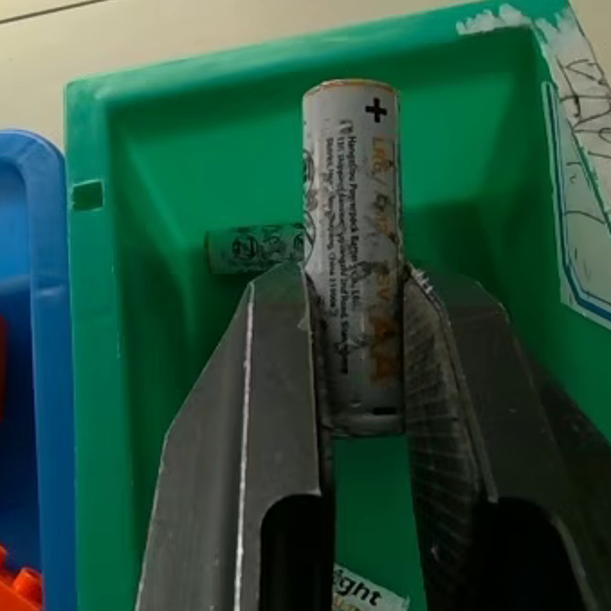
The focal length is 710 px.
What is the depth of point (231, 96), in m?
0.168
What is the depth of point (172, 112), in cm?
16.8
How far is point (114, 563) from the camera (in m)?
0.123
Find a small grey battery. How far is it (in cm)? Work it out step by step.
Pixel: (352, 182)
Opposite edges: (349, 79), (356, 434)
Size in the image = √((356 - 349)² + (434 - 79)²) = 355 px
Physical size ≈ 4.7 cm
Depth = focal length · physical size / size in the image = 710 · 4.7 / 355 = 9.4 cm
